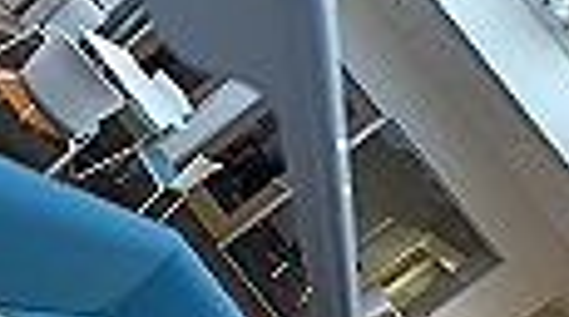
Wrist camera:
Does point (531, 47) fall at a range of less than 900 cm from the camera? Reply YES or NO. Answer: YES
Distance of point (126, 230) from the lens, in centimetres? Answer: 138
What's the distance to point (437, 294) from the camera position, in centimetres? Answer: 477
